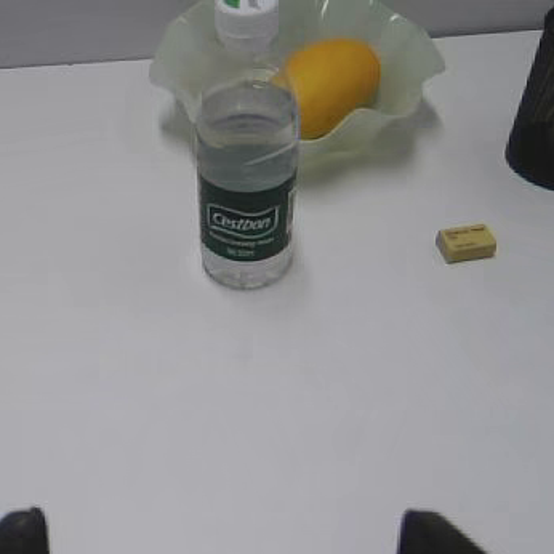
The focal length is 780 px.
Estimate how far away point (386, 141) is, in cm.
59.8
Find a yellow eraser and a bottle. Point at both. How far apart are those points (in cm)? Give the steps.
Yellow eraser: at (463, 244), depth ~ 49.5 cm
Bottle: at (245, 124), depth ~ 40.7 cm
Offset across the image ~ 14.9 cm
Depth offset = 49.5 - 40.7 = 8.8 cm
Distance = sqrt(offset across the image**2 + depth offset**2) = sqrt(14.9**2 + 8.8**2) = 17.3 cm
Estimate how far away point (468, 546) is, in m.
0.104
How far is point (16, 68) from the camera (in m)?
0.687
